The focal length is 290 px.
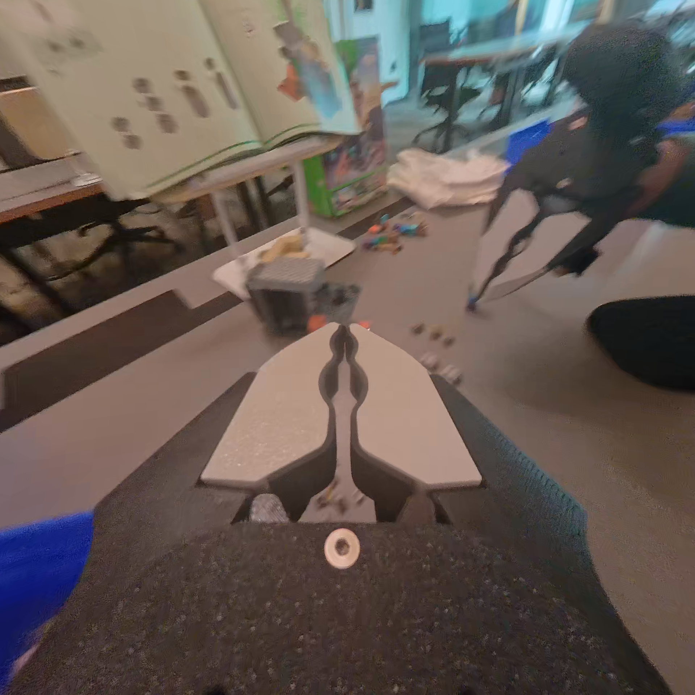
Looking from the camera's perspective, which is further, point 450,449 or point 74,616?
point 450,449

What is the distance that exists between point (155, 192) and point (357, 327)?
0.35 metres

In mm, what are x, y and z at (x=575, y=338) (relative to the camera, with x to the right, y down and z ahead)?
(267, -10, 342)

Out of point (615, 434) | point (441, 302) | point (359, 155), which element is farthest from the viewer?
point (359, 155)

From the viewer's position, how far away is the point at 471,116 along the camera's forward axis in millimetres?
4034

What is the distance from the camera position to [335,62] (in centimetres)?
44.2

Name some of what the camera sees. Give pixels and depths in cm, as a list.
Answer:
- green box (349, 150): 59.0 cm
- open booklet (150, 94): 31.3 cm

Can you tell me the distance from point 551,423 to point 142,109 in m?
0.53

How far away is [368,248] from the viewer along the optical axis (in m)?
0.54

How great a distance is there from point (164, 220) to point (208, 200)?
525mm

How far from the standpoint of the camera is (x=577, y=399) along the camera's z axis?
28.9 cm

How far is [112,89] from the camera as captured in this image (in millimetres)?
300

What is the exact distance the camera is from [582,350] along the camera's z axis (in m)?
0.33

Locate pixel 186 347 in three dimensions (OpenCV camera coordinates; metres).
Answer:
(-0.223, 0.000, 0.404)

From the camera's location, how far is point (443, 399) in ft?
0.28

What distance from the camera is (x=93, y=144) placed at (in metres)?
0.30

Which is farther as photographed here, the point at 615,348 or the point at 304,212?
the point at 304,212

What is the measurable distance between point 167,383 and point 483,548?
40.1 cm
